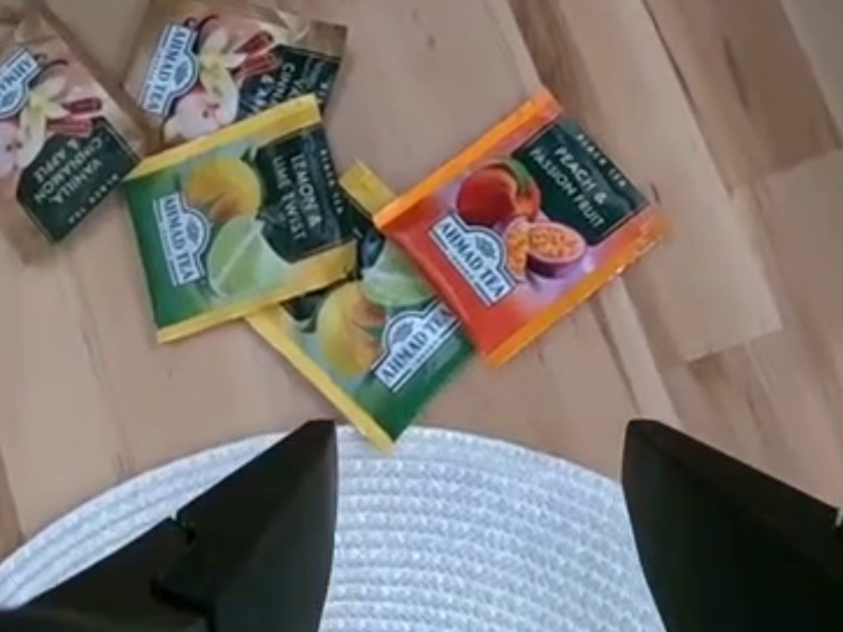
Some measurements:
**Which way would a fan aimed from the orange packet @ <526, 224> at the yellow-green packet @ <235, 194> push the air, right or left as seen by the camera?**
left

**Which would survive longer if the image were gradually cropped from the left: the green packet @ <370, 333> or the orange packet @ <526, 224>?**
the orange packet

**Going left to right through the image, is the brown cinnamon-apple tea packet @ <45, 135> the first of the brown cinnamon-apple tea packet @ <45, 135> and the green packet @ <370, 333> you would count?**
yes

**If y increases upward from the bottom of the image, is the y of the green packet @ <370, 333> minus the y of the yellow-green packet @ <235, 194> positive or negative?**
negative

